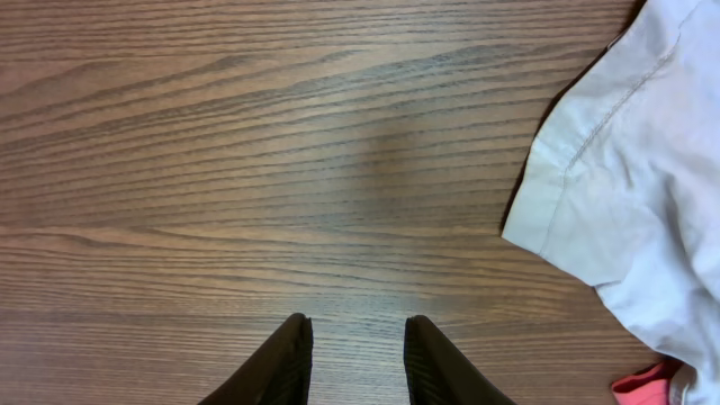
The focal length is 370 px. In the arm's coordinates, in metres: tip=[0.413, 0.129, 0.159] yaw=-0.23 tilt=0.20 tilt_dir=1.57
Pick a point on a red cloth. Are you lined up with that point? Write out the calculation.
Red cloth: pixel (647, 384)
Where the gripper would land: (369, 197)
Gap right in the picture ≈ 0.202 m
Gap up in the picture ≈ -0.132 m
Picture right, in the arm's axes = (cos(yaw), sin(yaw)) = (cos(-0.23), sin(-0.23)) = (0.974, -0.228)
Picture up, in the arm's axes = (-sin(yaw), cos(yaw)) = (0.228, 0.974)
Move = gap right × picture right + gap up × picture up = 0.202 × (0.974, -0.228) + (-0.132) × (0.228, 0.974) = (0.167, -0.175) m
Target = tip + move = (0.413, 0.129) + (0.167, -0.175) = (0.580, -0.046) m
Length of the move = √(0.167² + (-0.175)²) = 0.242 m
Lined up (within 0.02 m)? 0.242 ≥ 0.02, so no
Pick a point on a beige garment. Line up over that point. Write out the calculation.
Beige garment: pixel (630, 169)
Where the gripper would land: (369, 197)
Gap right in the picture ≈ 0.155 m
Gap up in the picture ≈ 0.025 m
Picture right, in the arm's axes = (cos(yaw), sin(yaw)) = (cos(-0.23), sin(-0.23)) = (0.974, -0.228)
Picture up, in the arm's axes = (-sin(yaw), cos(yaw)) = (0.228, 0.974)
Move = gap right × picture right + gap up × picture up = 0.155 × (0.974, -0.228) + 0.025 × (0.228, 0.974) = (0.157, -0.011) m
Target = tip + move = (0.413, 0.129) + (0.157, -0.011) = (0.570, 0.118) m
Length of the move = √(0.157² + (-0.011)²) = 0.157 m
Already lined up (within 0.02 m)? 0.157 ≥ 0.02, so no
